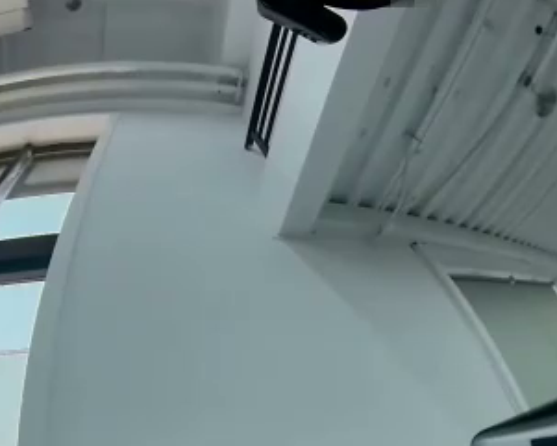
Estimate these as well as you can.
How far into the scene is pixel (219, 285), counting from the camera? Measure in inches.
46.6 inches
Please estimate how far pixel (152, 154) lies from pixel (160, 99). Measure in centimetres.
133.2 centimetres
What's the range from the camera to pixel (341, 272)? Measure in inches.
59.3 inches
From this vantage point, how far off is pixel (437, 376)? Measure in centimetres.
111.6 centimetres
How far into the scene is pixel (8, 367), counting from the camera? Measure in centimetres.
82.6 centimetres
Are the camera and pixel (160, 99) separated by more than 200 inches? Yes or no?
no
